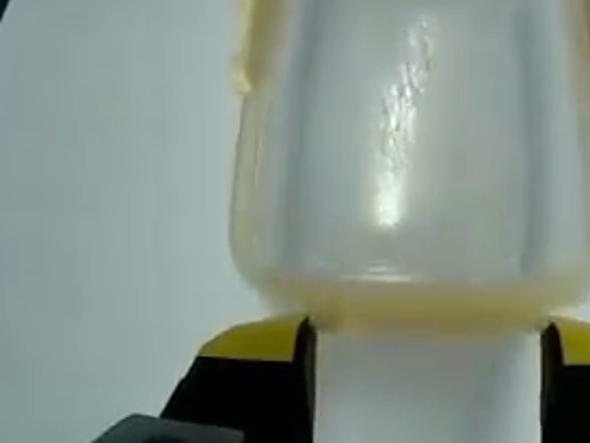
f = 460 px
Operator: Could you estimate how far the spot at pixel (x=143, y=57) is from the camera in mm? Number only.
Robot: 216
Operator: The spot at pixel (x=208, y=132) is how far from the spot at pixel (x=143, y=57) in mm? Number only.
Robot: 58
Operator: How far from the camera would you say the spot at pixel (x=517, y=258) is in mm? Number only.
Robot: 170
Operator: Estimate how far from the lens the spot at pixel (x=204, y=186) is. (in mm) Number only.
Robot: 203
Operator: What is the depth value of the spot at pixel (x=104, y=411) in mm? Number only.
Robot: 206
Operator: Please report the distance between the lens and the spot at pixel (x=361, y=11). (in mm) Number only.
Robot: 192
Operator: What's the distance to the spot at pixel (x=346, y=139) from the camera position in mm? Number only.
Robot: 186
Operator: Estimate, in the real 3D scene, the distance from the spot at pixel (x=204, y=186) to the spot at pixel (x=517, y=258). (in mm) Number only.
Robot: 137
